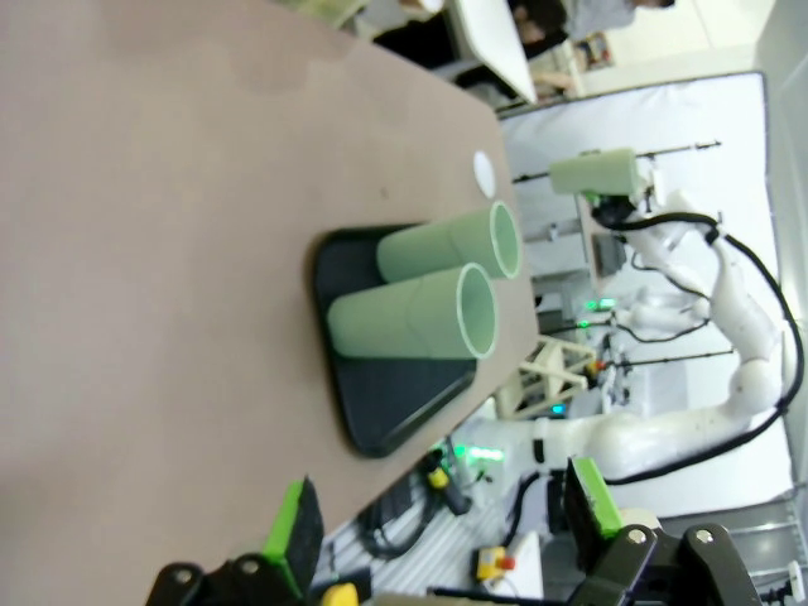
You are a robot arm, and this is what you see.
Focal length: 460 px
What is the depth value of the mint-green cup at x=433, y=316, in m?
It's about 0.394m away.
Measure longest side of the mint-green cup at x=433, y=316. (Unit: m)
I'd say 0.171m.
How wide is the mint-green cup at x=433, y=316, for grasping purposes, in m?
Best guess: 0.073m.
